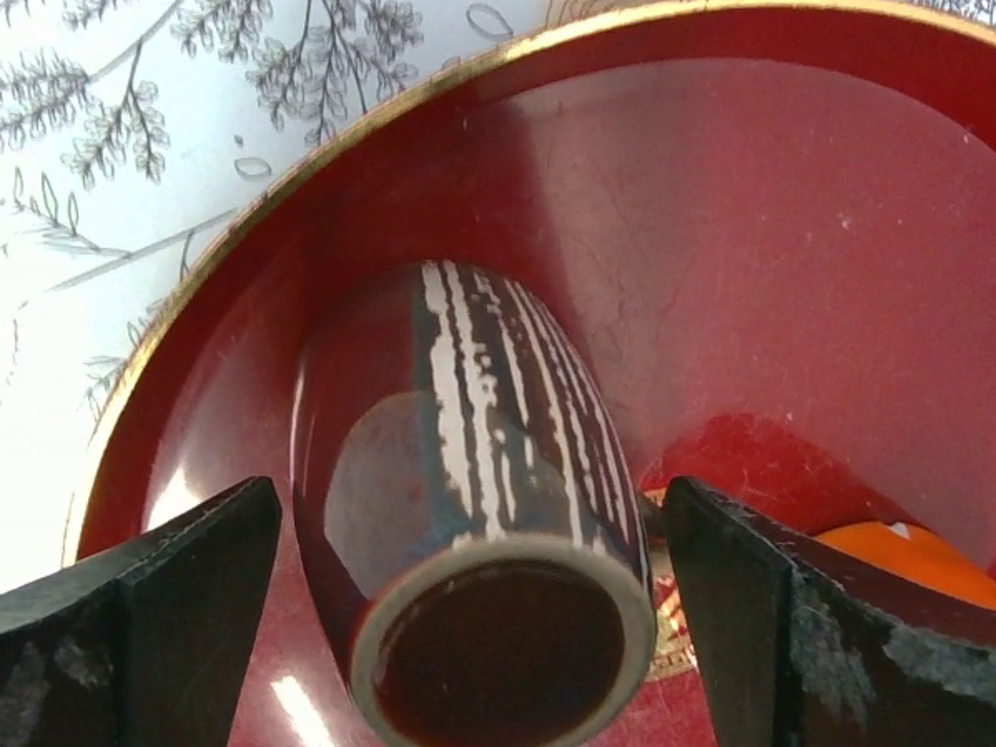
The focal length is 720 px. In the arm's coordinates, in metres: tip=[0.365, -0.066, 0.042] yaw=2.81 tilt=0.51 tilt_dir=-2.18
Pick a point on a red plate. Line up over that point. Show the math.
Red plate: at (828, 296)
Spot straight below the gripper: (470, 490)
Error right in the picture ≈ 0.095 m
Error up in the picture ≈ 0.029 m
Picture right, in the arm's axes = (cos(yaw), sin(yaw)) = (cos(2.81), sin(2.81)) = (-0.946, 0.326)
Picture up, in the arm's axes = (-sin(yaw), cos(yaw)) = (-0.326, -0.946)
Move = error right × picture right + error up × picture up = 0.095 × (-0.946, 0.326) + 0.029 × (-0.326, -0.946) = (-0.099, 0.004) m
New position = tip + move = (0.365, -0.066) + (-0.099, 0.004) = (0.266, -0.062) m
Distance to move = √((-0.099)² + 0.004²) = 0.099 m
Already lined up (within 0.02 m)? 0.099 ≥ 0.02, so no
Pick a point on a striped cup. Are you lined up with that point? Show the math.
Striped cup: at (478, 411)
Spot straight below the gripper: (470, 490)
Error right in the picture ≈ -0.003 m
Error up in the picture ≈ 0.031 m
Picture right, in the arm's axes = (cos(yaw), sin(yaw)) = (cos(2.81), sin(2.81)) = (-0.946, 0.326)
Picture up, in the arm's axes = (-sin(yaw), cos(yaw)) = (-0.326, -0.946)
Move = error right × picture right + error up × picture up = -0.003 × (-0.946, 0.326) + 0.031 × (-0.326, -0.946) = (-0.007, -0.030) m
New position = tip + move = (0.365, -0.066) + (-0.007, -0.030) = (0.358, -0.096) m
Distance to move = √((-0.007)² + (-0.030)²) = 0.031 m
Lined up (within 0.02 m)? 0.031 ≥ 0.02, so no
